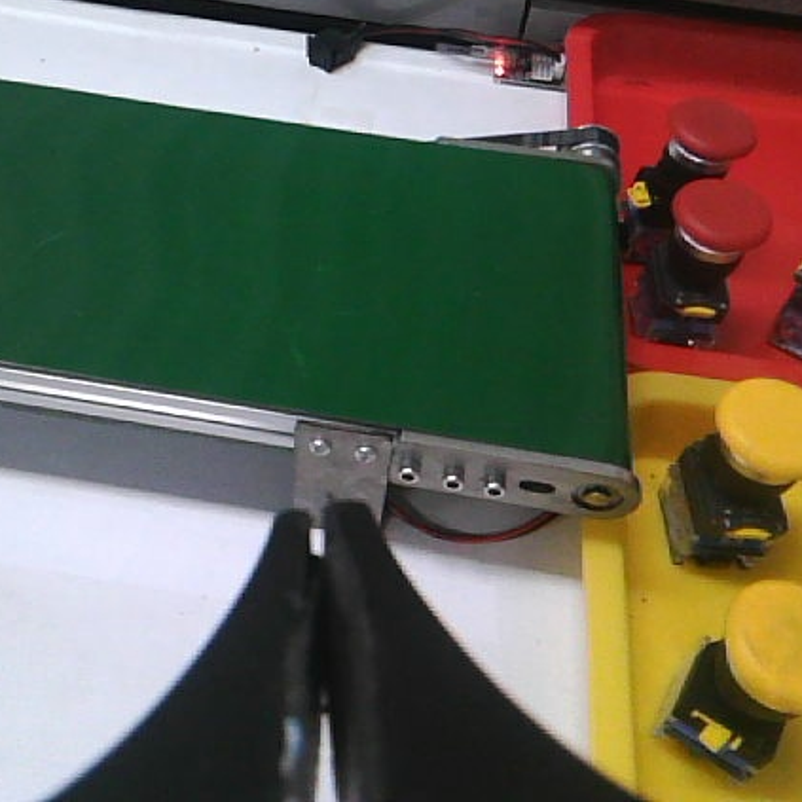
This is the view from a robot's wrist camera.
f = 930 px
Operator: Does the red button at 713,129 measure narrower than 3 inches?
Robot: Yes.
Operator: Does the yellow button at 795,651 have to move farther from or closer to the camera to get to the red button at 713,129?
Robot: farther
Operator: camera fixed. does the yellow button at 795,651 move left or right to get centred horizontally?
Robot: left
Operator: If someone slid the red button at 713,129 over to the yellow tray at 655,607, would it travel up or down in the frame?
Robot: down
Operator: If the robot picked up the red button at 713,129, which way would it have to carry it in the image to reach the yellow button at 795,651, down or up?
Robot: down
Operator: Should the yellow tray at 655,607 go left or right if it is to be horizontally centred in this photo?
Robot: left
